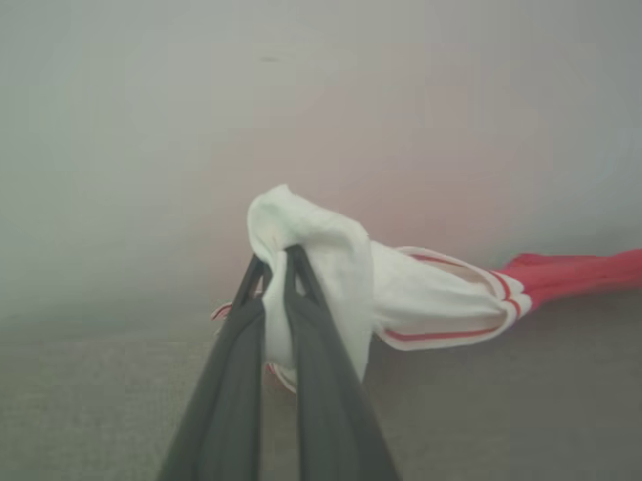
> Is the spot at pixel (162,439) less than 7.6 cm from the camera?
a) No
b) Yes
a)
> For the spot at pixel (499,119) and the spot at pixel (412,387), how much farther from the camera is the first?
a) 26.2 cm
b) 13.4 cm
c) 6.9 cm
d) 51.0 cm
b)
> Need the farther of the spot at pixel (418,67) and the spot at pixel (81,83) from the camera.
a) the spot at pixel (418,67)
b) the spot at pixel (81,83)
a)
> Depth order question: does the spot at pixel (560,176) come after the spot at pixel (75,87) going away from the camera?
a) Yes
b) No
a)
